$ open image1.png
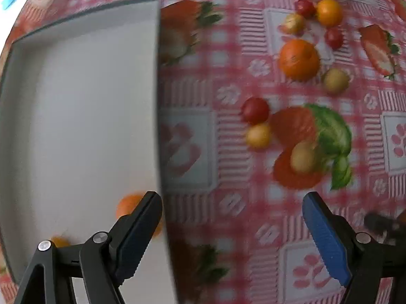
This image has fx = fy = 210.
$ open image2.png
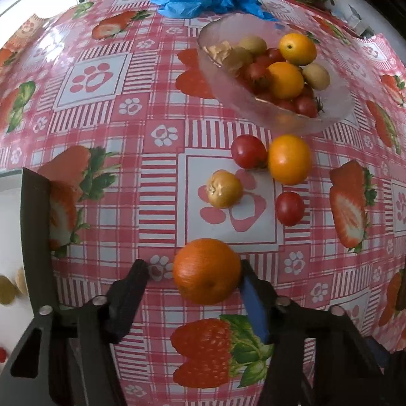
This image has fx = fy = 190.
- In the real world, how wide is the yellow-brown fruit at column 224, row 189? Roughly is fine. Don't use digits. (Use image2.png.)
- Two centimetres.
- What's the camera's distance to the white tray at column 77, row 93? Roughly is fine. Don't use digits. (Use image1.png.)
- Eighteen centimetres.
